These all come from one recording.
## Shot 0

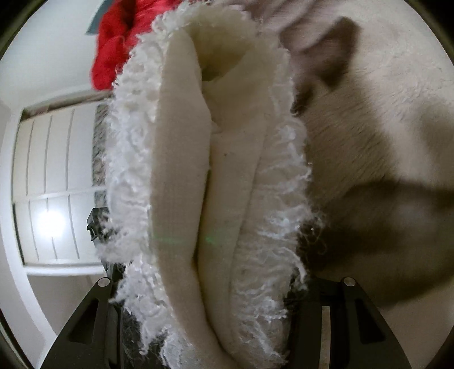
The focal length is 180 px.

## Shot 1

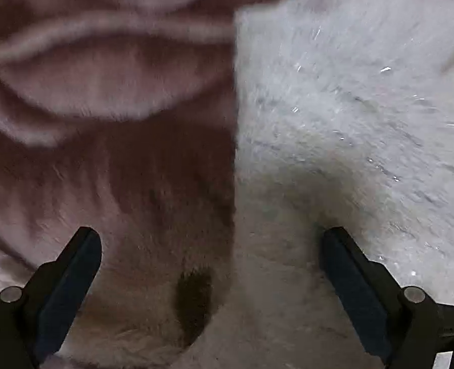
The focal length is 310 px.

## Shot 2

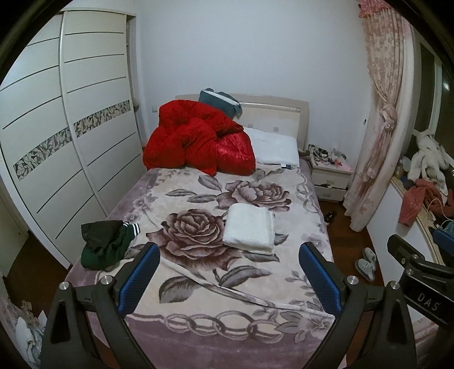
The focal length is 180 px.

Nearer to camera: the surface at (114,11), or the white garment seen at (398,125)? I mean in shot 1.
the white garment seen at (398,125)

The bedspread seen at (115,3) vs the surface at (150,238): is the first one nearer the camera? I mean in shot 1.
no

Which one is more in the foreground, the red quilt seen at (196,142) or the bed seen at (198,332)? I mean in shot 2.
the bed

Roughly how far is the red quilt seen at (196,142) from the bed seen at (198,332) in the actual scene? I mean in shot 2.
131.5 cm

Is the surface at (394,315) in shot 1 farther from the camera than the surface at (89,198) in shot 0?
no

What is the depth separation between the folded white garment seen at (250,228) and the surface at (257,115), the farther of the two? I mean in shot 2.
81.8 cm

